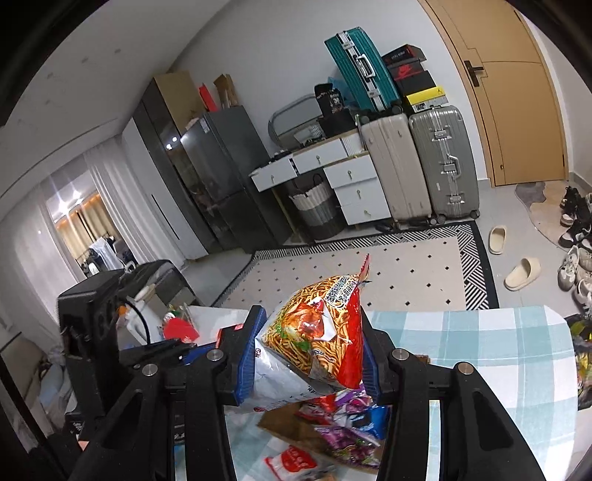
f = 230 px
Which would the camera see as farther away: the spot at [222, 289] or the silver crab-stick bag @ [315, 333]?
spot at [222, 289]
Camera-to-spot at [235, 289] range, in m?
2.10
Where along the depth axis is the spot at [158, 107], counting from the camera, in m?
1.86
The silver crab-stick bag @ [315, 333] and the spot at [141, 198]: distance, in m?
3.99
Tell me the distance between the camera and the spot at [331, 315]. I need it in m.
0.09
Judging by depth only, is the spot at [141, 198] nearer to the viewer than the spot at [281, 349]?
no
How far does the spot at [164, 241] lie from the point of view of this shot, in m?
3.24
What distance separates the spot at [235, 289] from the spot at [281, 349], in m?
2.13
